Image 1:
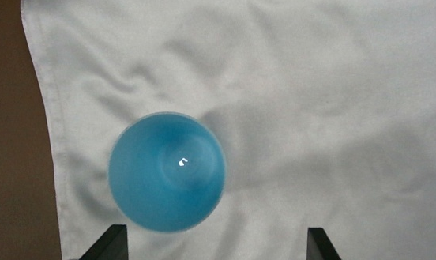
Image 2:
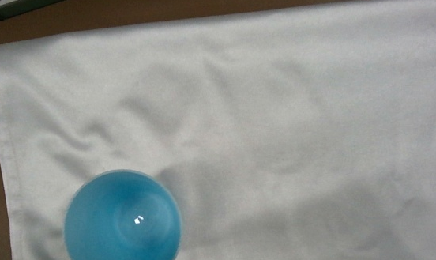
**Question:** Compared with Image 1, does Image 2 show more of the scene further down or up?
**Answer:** up

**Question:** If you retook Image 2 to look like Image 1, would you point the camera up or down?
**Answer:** down

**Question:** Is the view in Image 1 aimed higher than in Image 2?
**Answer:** no

